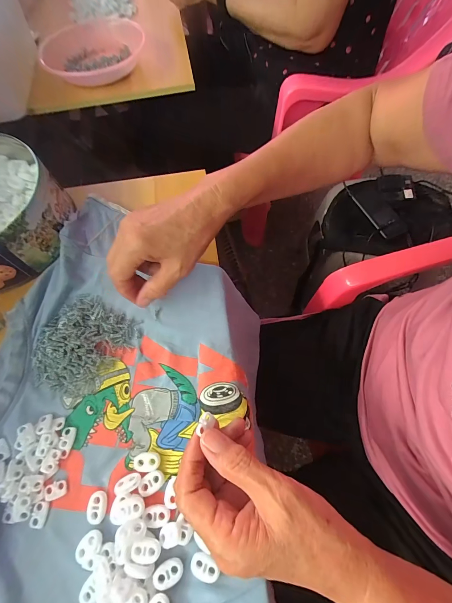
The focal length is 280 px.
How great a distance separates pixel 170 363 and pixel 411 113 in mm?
319

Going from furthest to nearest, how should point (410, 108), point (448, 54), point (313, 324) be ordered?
point (313, 324) → point (410, 108) → point (448, 54)

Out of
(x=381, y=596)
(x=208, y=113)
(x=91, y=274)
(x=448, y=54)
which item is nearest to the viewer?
(x=381, y=596)

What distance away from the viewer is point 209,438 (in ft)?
0.68

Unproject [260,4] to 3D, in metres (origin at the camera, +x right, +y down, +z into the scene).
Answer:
(0.064, -0.554, 0.533)

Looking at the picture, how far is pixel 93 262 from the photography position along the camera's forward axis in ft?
1.15

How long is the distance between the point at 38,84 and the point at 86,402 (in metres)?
0.60

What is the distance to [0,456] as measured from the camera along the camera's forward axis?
0.841 ft

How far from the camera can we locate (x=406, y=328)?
0.32 meters

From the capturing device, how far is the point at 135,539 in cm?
21.8

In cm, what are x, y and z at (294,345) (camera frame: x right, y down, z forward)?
(10.0, 6.4, 41.6)

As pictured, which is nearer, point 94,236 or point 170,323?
point 170,323

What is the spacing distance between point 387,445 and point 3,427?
0.39m

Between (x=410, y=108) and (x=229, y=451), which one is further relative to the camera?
(x=410, y=108)

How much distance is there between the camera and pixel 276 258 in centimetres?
98.6

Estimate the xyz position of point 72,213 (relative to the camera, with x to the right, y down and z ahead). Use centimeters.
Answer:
(-20.1, -11.5, 37.2)

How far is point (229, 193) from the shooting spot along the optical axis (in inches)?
10.32

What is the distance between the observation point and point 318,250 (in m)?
0.67

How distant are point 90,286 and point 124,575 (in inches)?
10.54

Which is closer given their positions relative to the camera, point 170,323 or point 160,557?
point 160,557

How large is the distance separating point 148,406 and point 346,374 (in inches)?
10.52

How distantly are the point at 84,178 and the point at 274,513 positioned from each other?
0.86m

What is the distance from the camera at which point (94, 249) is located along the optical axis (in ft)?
1.18
